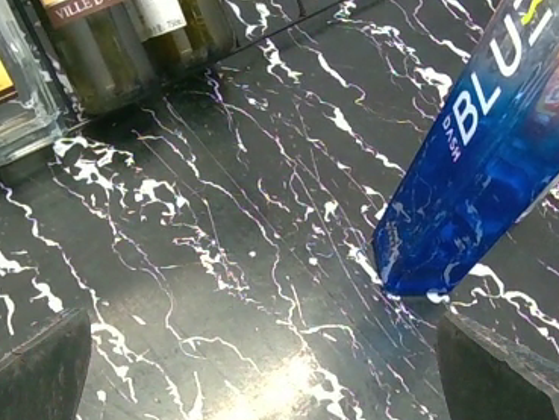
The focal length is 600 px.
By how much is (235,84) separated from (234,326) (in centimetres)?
24.5

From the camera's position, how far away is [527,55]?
0.936ft

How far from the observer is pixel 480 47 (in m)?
0.322

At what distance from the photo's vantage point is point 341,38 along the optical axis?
0.629 m

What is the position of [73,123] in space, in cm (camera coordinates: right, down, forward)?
(-17.1, -7.1, 49.4)

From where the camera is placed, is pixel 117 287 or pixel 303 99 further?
pixel 303 99

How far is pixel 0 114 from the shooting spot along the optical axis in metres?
0.432

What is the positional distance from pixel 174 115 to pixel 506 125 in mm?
311

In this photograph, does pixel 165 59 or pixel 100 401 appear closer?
pixel 100 401

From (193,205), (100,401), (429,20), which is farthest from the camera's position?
(429,20)

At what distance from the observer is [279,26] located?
0.624 metres

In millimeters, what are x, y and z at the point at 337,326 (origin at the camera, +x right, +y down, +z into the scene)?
(44, 89, 446)

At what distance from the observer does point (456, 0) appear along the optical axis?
695 mm

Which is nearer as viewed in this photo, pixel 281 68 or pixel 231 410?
pixel 231 410

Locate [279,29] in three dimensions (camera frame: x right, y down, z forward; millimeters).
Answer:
(0, -183, 621)

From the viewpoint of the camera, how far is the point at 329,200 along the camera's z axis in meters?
0.511

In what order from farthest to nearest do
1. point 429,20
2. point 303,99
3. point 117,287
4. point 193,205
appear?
point 429,20, point 303,99, point 193,205, point 117,287

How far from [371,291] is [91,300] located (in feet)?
0.702

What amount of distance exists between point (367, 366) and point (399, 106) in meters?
0.269

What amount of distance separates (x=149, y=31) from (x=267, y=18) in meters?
0.167

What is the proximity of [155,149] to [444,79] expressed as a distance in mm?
306

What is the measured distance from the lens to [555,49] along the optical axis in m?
0.271

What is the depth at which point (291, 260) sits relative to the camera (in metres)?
0.473
